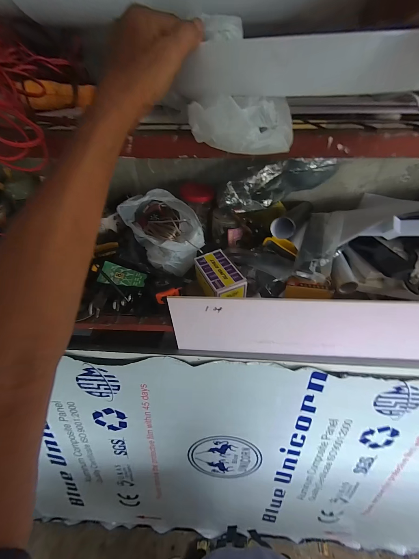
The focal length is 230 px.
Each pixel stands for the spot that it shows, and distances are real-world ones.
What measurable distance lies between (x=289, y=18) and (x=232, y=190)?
34.6 centimetres

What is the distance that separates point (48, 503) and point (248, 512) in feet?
2.839

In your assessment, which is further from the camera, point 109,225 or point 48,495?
point 48,495

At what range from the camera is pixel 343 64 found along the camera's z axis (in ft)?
0.888

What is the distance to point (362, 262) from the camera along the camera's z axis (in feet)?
2.000

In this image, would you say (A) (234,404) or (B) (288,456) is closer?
(B) (288,456)

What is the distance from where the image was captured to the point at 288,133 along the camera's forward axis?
0.236 m

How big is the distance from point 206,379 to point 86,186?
111.8 cm

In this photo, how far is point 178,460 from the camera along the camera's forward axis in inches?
41.08

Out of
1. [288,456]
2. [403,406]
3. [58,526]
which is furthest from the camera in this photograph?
[58,526]

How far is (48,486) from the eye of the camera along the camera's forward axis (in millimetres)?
997

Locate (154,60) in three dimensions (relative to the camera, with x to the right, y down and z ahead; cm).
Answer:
(-5.0, -19.9, 20.7)

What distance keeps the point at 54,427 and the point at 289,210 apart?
1.031 meters

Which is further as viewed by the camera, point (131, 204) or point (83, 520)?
point (83, 520)

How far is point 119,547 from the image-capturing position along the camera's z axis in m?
1.000

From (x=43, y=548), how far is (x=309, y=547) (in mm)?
1137

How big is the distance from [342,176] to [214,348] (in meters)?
0.679

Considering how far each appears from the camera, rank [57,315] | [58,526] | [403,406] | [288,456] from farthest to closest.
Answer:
[58,526], [288,456], [403,406], [57,315]

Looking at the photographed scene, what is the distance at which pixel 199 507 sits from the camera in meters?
1.019

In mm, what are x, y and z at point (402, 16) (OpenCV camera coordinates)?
(206, -280, 243)

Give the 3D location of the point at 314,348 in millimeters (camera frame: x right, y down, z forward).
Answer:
(259, 169, 559)

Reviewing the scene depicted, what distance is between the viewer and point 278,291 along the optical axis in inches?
22.38

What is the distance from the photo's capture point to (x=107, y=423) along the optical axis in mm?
703
